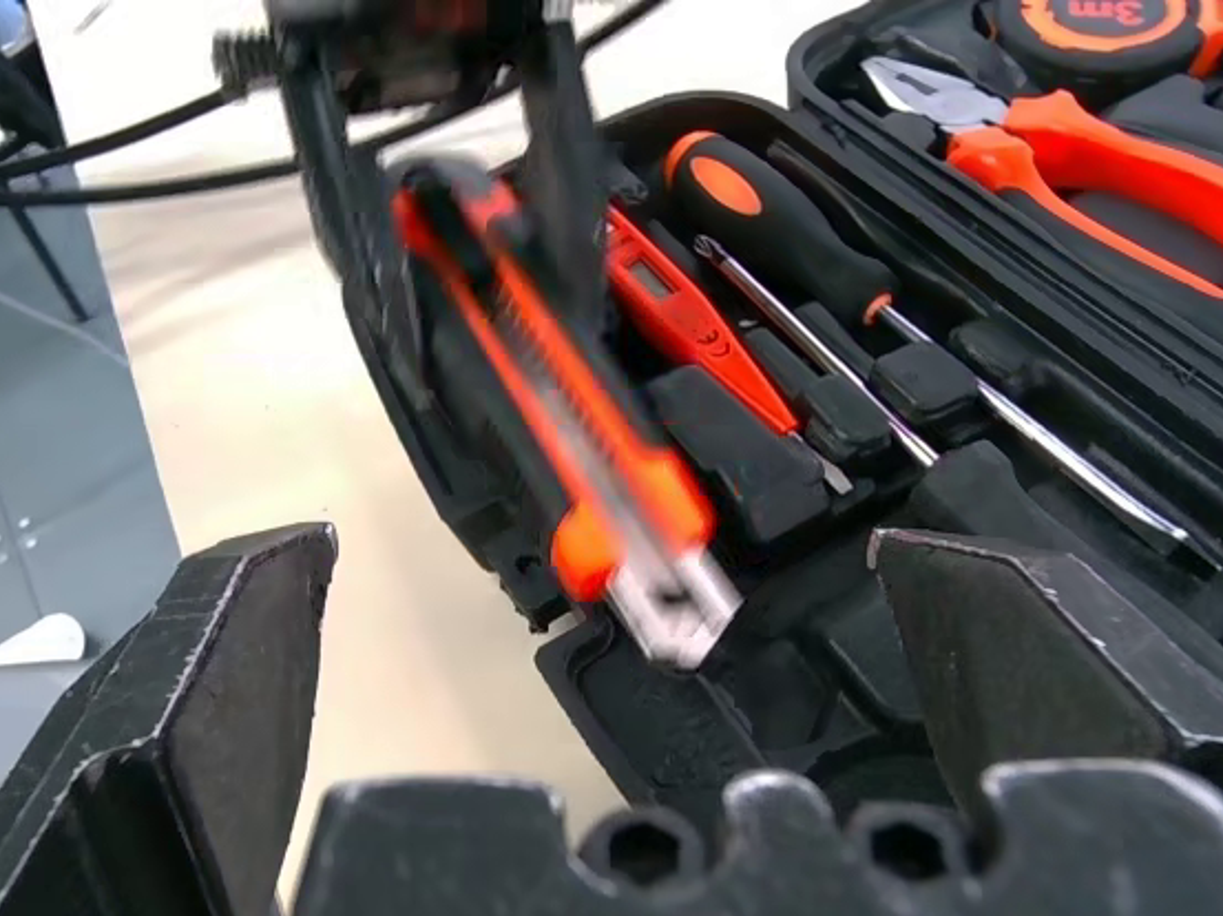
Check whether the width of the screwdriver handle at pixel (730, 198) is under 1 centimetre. No.
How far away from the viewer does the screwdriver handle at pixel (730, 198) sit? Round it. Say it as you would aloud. Twenty-four centimetres.
